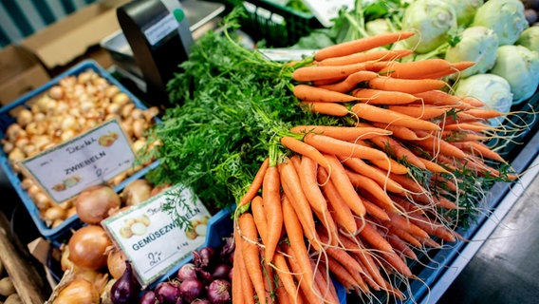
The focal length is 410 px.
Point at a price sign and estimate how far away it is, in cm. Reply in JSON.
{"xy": [82, 161], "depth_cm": 75.3}
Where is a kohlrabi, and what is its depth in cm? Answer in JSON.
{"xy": [487, 92], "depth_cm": 71.7}
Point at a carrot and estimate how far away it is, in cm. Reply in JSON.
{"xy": [361, 45], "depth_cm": 70.7}
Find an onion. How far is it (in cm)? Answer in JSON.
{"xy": [96, 203], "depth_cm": 73.3}
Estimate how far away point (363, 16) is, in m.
0.908
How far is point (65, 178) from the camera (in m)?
0.743
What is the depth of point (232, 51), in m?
0.824
